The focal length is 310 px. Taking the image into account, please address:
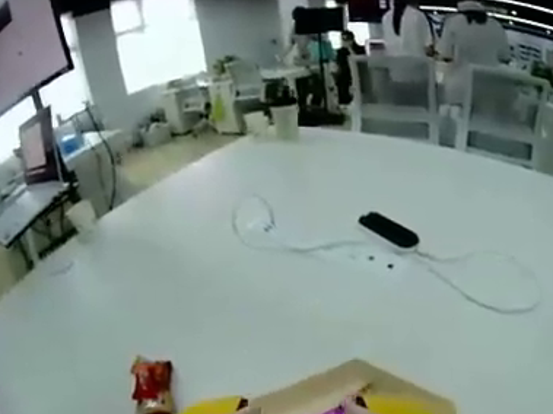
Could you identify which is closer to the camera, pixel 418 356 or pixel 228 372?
pixel 418 356

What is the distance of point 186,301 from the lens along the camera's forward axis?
43.2cm

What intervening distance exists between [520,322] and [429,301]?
0.441ft

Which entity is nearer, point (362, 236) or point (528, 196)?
point (362, 236)

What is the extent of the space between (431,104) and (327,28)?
98.92 inches

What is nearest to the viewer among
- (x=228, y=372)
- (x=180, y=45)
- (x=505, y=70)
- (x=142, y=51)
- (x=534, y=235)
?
(x=228, y=372)

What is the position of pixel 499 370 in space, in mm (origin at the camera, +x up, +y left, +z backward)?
(-175, -249, -241)

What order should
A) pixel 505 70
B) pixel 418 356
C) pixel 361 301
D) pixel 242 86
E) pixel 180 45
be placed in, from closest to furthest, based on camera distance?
pixel 418 356 → pixel 361 301 → pixel 505 70 → pixel 242 86 → pixel 180 45

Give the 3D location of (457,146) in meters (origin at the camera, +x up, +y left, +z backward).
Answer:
(0.355, -0.941, -1.420)

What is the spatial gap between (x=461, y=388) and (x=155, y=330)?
399mm

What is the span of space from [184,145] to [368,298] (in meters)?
4.019

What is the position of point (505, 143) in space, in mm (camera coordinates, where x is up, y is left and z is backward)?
(387, -1180, -1279)

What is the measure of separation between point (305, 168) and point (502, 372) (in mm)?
636

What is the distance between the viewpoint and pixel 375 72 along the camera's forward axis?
1.491m

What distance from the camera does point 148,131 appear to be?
4367 millimetres

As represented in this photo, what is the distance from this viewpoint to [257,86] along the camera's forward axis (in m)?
3.503

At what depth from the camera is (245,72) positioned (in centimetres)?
348.8

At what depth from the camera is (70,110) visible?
3.664 m

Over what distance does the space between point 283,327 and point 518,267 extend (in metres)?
0.376

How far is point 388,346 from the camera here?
31.1 cm

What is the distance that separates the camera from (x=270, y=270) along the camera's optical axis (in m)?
0.463

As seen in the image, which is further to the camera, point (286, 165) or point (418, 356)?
point (286, 165)

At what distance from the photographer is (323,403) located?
10.21 inches
